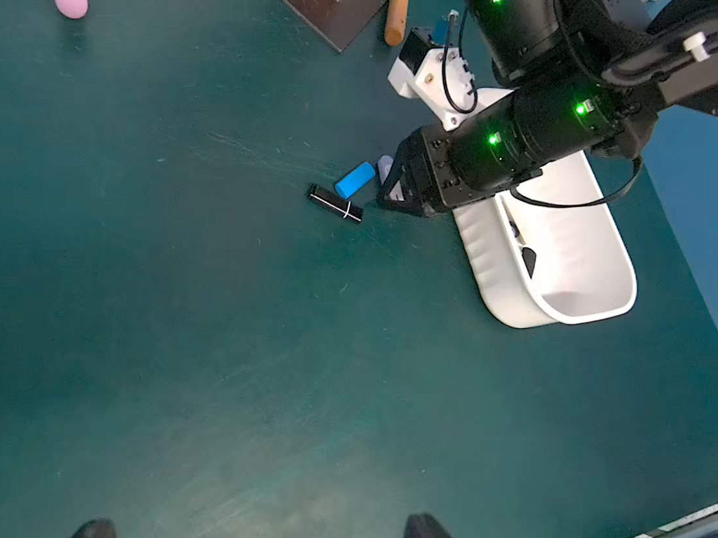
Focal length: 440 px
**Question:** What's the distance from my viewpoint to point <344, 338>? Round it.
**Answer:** ~38 cm

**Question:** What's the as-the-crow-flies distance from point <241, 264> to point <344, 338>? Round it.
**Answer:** ~11 cm

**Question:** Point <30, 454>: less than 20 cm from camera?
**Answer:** No

